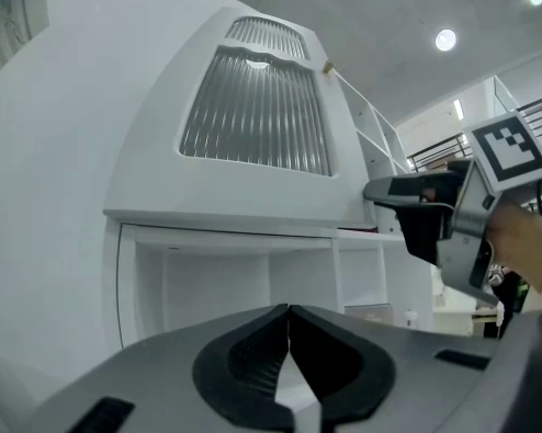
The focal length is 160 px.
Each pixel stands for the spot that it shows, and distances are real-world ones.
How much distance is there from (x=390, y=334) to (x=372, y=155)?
0.638 meters

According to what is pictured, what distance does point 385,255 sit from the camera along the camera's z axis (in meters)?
0.777

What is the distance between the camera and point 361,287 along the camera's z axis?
2.065 feet

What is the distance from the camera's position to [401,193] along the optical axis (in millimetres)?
142

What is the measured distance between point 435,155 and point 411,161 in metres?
0.792

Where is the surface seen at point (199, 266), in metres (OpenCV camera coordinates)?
(-0.168, 0.116, 0.364)

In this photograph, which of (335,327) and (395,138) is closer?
(335,327)

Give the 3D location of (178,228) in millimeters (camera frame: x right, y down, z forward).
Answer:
(-91, 11, 154)

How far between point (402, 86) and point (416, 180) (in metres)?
5.752

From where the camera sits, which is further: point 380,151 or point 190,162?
point 380,151

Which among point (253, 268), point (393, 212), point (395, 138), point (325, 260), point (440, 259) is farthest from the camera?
point (395, 138)

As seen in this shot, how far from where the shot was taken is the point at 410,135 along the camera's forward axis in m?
3.979

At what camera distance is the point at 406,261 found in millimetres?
676

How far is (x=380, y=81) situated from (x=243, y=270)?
5.554 meters

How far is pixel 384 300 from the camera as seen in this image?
2.318ft

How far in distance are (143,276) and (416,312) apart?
3.400ft

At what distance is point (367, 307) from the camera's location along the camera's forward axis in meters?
0.479

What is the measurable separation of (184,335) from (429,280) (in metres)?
0.964

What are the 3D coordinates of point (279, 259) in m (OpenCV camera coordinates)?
(0.019, 0.105, 0.397)

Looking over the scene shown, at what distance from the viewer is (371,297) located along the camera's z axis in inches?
25.66

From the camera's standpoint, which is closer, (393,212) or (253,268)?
(253,268)

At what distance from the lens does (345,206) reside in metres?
0.182

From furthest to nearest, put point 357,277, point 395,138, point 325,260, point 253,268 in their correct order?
point 395,138
point 357,277
point 253,268
point 325,260
